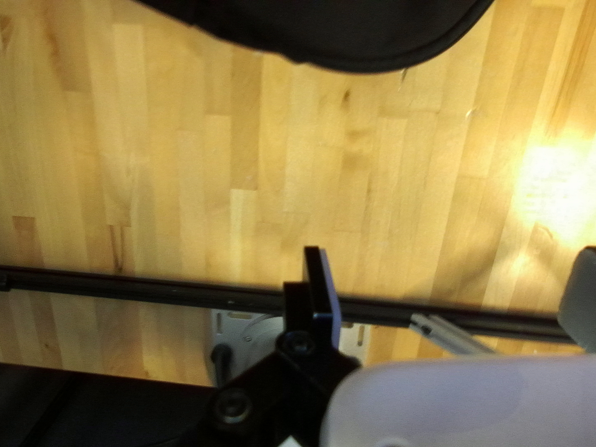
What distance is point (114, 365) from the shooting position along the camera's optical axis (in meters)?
0.553

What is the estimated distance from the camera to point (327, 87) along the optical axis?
40.9 cm

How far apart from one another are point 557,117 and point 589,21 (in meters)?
0.079

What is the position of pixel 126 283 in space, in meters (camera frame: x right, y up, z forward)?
(-0.197, -0.069, 0.488)

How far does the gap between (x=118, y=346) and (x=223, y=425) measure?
51.2cm

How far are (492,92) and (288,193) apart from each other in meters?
0.209

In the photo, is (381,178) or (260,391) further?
(381,178)

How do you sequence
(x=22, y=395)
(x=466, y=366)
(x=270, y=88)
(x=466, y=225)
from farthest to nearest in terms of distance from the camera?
1. (x=22, y=395)
2. (x=466, y=225)
3. (x=270, y=88)
4. (x=466, y=366)

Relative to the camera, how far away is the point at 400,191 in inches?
17.42

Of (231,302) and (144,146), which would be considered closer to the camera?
(144,146)

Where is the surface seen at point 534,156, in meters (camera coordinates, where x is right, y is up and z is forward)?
(0.222, 0.063, 0.424)

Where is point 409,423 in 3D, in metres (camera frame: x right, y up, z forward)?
(0.018, -0.032, 0.070)

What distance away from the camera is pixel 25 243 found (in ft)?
1.610

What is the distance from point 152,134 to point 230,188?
0.096m

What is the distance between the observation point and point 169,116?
42.6 cm

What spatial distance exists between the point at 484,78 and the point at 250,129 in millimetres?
217

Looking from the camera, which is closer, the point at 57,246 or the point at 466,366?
the point at 466,366

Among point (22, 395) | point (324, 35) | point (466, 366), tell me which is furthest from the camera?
point (22, 395)

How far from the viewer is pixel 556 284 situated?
1.554 feet

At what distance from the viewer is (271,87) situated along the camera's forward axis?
41.1 cm

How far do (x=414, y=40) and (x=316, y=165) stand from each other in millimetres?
169

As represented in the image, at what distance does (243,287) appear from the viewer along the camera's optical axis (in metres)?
0.494

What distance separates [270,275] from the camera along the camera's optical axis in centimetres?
48.8
